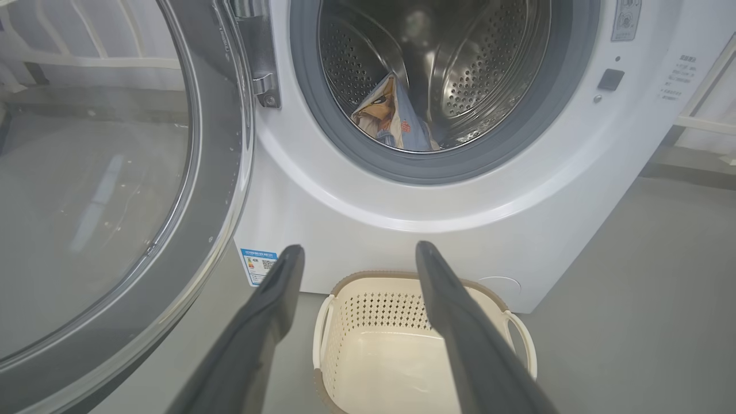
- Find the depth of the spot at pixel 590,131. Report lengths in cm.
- 32.4cm.
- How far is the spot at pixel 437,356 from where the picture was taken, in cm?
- 47.1cm.
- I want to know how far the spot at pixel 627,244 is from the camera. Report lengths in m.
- 0.719m.
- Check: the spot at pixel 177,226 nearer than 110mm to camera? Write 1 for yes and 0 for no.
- 0
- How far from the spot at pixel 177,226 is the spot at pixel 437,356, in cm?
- 43.7cm.
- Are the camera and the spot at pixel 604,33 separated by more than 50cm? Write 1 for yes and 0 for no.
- 0
